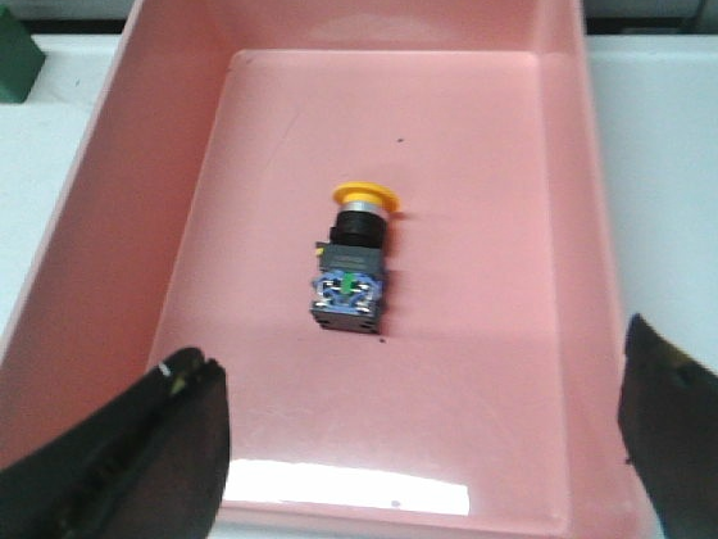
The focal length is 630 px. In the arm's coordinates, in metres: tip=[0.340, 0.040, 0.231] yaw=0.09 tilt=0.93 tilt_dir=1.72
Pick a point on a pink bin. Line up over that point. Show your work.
Pink bin: pixel (298, 60)
Spot straight below the gripper: (455, 531)
Gap right in the image ≈ -0.096 m
Gap up in the image ≈ 0.298 m
Image right, in the arm's axes = (cos(yaw), sin(yaw)) = (cos(0.09), sin(0.09)) = (0.996, 0.090)
Image up, in the arm's axes = (-sin(yaw), cos(yaw)) = (-0.090, 0.996)
Move = gap right · image right + gap up · image up = -0.096 · (0.996, 0.090) + 0.298 · (-0.090, 0.996) = (-0.122, 0.288) m
Goal = tip + move = (0.340, 0.040) + (-0.122, 0.288) = (0.218, 0.328) m
Distance to move = √((-0.122)² + 0.288²) = 0.313 m
Lined up already (within 0.02 m)? 0.313 ≥ 0.02, so no
